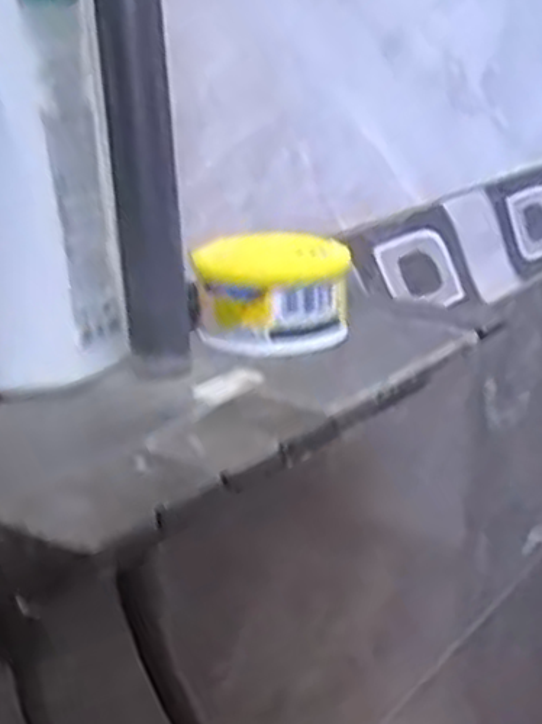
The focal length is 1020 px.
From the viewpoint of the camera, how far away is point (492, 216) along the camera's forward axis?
31.46 inches

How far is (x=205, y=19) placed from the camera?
18.58 inches

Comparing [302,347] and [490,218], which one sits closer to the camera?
[302,347]

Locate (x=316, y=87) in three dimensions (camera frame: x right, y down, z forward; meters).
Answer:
(0.026, -0.157, 0.587)

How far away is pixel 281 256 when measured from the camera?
1.461 feet

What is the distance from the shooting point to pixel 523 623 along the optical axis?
3.405 ft

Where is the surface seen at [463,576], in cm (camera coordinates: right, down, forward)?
(17.2, 19.3, 89.8)

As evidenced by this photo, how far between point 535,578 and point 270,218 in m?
0.615

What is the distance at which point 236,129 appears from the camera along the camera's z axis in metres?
0.529

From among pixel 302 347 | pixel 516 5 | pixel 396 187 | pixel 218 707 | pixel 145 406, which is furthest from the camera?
pixel 516 5

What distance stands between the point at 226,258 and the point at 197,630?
0.799ft

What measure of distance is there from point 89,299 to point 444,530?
53.1 centimetres

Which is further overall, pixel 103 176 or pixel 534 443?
pixel 534 443

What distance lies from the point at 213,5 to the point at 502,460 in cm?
54.3

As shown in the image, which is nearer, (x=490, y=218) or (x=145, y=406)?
(x=145, y=406)

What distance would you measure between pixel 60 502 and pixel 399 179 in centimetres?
43.7

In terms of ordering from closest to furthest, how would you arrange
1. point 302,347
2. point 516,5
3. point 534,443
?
point 302,347, point 516,5, point 534,443

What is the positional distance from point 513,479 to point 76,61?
646 millimetres

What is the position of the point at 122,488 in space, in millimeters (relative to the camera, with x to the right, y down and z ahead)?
(-45, 38, 312)

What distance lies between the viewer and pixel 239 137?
1.750 ft

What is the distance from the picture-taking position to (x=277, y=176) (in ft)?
1.874

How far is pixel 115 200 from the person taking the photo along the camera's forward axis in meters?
0.402

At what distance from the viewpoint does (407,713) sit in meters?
0.850
